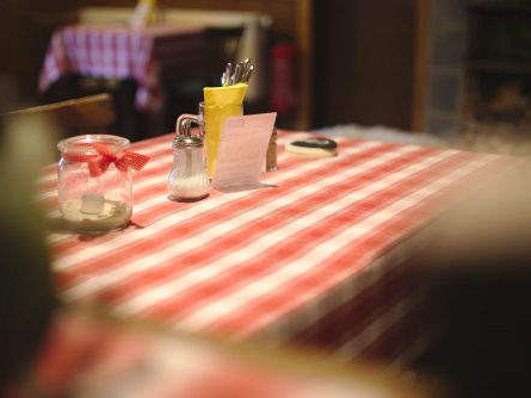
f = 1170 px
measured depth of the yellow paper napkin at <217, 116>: 191.7 centimetres
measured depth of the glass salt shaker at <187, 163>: 181.0 centimetres
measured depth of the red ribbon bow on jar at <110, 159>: 166.4 centimetres
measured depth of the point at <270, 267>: 153.7 centimetres
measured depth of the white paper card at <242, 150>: 189.3 centimetres
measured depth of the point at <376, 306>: 158.8 centimetres
